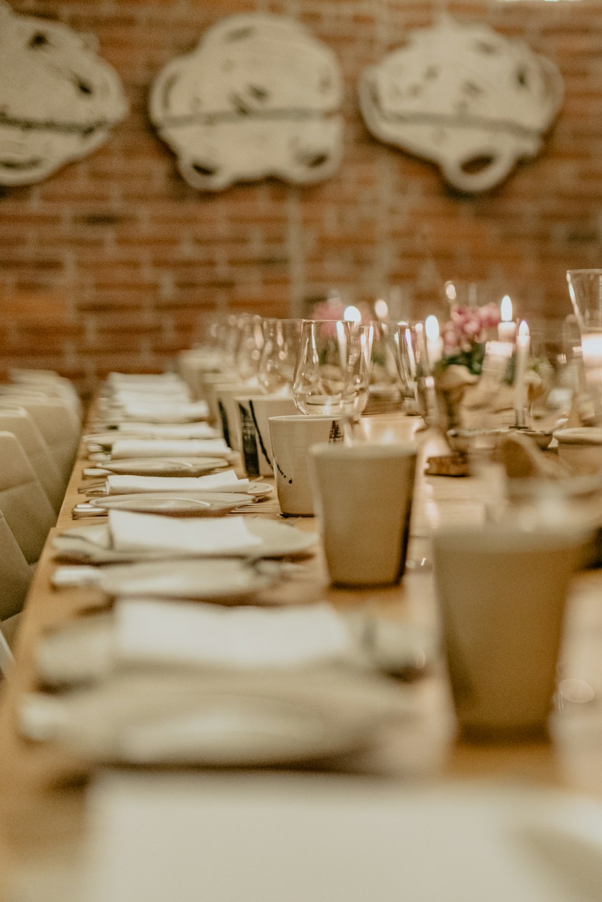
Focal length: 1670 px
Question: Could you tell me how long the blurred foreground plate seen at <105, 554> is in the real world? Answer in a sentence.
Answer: It measures roughly 24.5 cm.

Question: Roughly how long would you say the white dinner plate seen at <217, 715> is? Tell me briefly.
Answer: Best guess, 23.2 cm.

